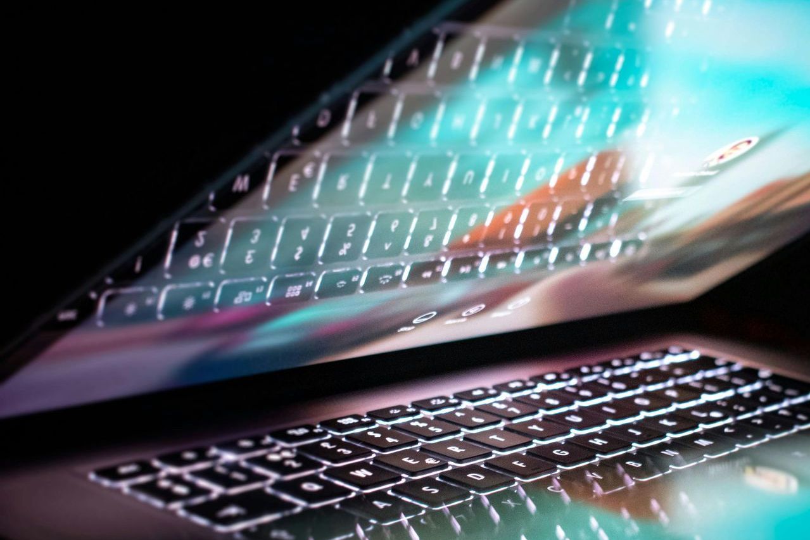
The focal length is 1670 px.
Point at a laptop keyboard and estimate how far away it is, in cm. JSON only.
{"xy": [503, 505], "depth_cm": 49.6}
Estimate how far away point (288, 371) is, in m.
0.56
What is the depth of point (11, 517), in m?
0.46
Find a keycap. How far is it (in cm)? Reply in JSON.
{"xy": [303, 529], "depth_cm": 46.3}
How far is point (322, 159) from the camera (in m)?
0.46
